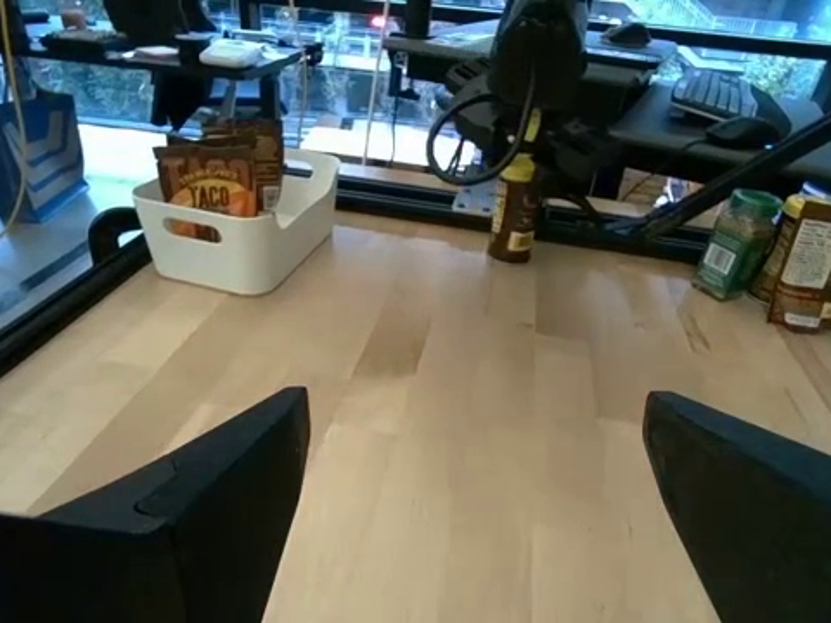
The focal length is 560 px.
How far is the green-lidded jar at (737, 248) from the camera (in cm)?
54.5
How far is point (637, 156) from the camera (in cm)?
89.0
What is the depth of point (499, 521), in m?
0.33
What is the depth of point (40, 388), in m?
0.40
